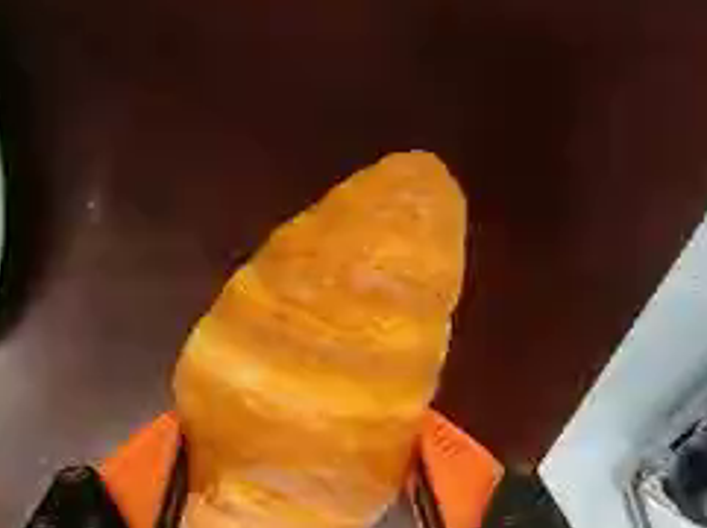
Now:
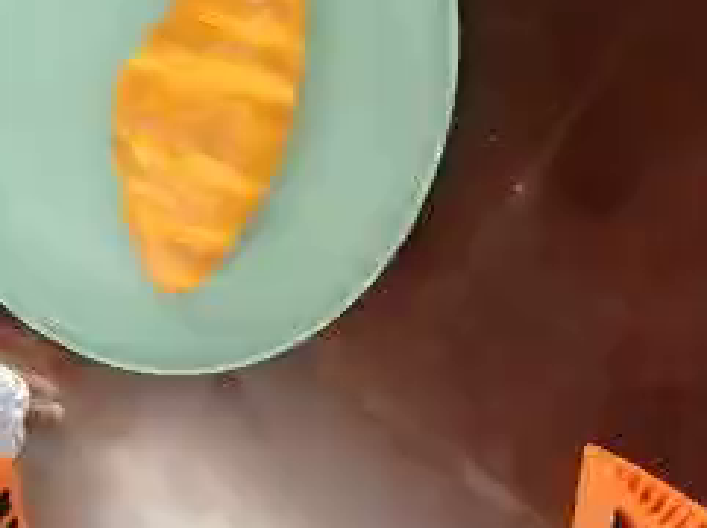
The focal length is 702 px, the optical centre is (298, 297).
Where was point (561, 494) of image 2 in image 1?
hidden
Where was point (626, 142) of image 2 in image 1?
[156, 151]
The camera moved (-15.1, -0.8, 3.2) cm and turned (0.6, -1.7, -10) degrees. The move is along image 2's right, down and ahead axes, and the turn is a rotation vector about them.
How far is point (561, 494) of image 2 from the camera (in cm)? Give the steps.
Match in image 1: hidden, so can't triangulate
Depth ≈ 28.3 cm
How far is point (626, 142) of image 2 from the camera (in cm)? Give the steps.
Match in image 1: (156, 151)
Lens distortion: small
With the camera's turn undone = (156, 151) rotated by (-0.6, 1.7, 10) degrees = (204, 139)
Parallax in x = 204 - 626 = -422 px
Pixels from centre = 204 - 298 = -94 px
Depth = (focal length * move right - pixels from centre * move ahead) / parallax = (702 * (-15.1) - (-94) * 3.2) / (-422) = (-10600.2 - (-300.8)) / (-422) = -10299.4 / (-422) = 24.4 cm
